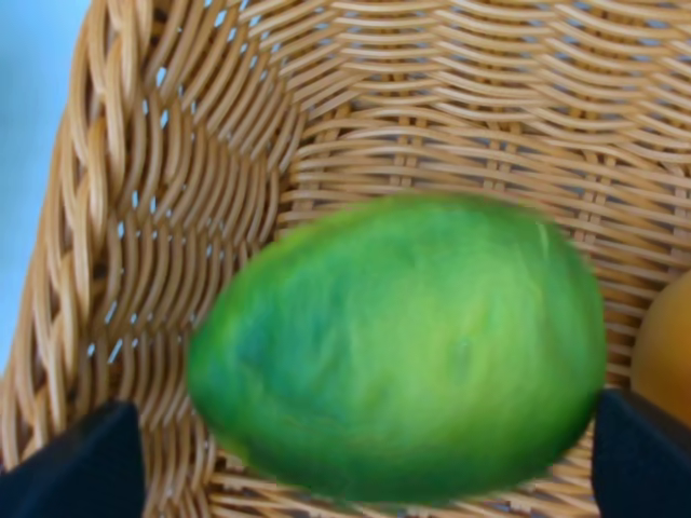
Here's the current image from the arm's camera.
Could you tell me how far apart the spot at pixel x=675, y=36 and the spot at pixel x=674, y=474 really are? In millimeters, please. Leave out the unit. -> 131
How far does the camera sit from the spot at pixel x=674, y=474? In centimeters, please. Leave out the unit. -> 8.8
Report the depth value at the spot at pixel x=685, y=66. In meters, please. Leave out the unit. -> 0.176
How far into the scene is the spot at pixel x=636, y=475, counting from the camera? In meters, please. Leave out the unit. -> 0.096
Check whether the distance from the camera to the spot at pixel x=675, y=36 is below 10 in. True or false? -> True
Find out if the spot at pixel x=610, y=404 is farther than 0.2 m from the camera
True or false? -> False
